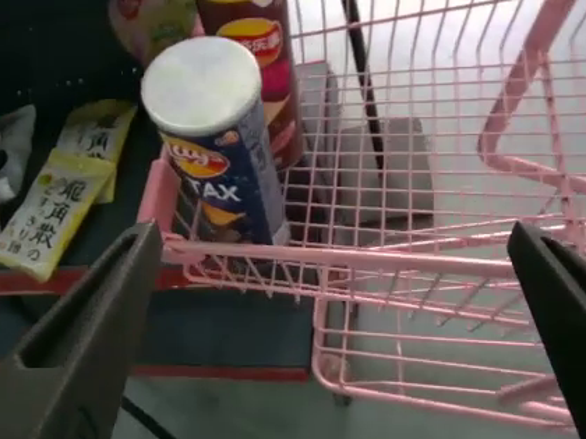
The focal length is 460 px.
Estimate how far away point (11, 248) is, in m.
0.624
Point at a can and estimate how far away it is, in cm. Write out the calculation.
Position in the image: (203, 82)
Endpoints: (170, 154), (268, 135)
Span in the image = √((268 - 170)² + (154 - 135)²) = 100 px
Physical span ≈ 6.0 cm
Distance from the camera = focal length × physical span / span in the image = 460 × 6.0 / 100 = 27.6 cm
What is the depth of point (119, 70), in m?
0.662
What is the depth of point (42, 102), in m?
0.739
